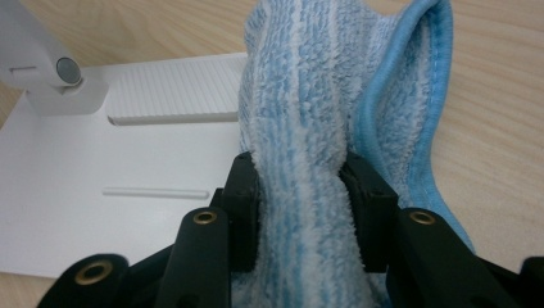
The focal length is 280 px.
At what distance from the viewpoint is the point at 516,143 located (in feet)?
0.393

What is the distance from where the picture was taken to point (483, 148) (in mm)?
121

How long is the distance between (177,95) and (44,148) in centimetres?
9.4

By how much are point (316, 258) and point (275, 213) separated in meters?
0.016

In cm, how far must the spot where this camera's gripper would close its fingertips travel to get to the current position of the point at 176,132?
7.4

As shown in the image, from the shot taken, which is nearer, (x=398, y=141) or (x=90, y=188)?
(x=398, y=141)

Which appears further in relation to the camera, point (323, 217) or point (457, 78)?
point (457, 78)

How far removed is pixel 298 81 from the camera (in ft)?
0.275

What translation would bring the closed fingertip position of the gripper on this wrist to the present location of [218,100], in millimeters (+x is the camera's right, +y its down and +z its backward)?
(-37, -34, -35)

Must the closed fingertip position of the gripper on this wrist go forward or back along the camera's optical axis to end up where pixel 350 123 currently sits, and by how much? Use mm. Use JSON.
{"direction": "back", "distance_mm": 19}

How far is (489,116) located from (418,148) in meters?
0.055

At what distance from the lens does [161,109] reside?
0.154 meters

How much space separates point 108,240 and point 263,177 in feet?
0.322

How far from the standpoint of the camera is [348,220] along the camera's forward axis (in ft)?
0.240

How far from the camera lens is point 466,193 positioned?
0.114 metres

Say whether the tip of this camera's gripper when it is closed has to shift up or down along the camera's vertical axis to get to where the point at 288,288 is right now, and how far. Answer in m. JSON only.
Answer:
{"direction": "down", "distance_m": 0.024}

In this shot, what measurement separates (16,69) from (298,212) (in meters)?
0.169

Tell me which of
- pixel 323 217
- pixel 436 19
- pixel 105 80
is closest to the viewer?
pixel 323 217

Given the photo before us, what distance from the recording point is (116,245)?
130 mm

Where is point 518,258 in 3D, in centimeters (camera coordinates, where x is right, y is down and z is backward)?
(8.9, 3.8, -10.0)

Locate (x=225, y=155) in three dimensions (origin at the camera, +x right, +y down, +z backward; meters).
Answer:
(-0.022, 0.001, -0.135)

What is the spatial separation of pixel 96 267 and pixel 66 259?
0.338 feet

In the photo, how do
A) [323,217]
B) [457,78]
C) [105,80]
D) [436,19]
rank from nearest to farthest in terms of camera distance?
[323,217]
[436,19]
[457,78]
[105,80]

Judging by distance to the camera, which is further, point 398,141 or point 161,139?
point 161,139

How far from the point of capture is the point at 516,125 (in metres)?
0.123

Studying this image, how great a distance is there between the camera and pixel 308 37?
0.089 m

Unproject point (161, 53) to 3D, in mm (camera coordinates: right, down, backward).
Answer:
(-80, -72, -200)
